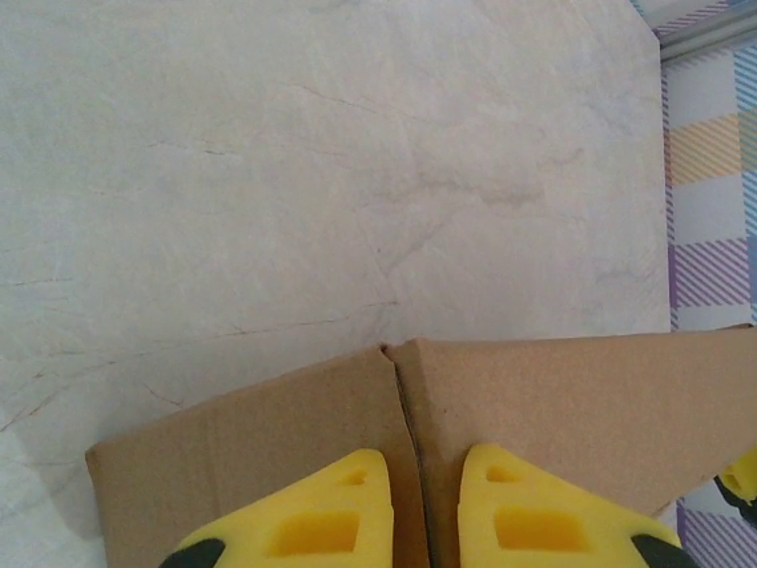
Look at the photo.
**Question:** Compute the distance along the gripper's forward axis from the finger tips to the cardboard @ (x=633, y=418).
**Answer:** 4.5 cm.

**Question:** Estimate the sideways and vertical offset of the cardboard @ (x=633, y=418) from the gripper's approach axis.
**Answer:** Right: 5.9 cm, down: 2.5 cm.

